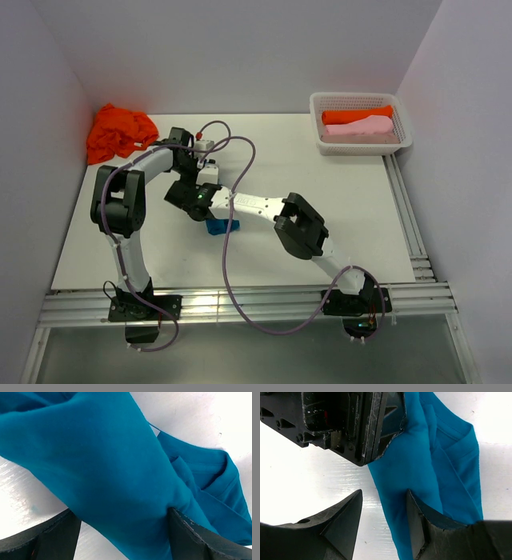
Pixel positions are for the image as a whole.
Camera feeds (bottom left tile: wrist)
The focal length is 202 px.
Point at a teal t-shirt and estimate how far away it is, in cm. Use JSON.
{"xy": [101, 465], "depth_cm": 11.4}
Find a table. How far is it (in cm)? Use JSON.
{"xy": [235, 408], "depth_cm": 16.3}
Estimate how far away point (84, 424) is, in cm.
10.4
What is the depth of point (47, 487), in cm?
12.8
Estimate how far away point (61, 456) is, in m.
0.108
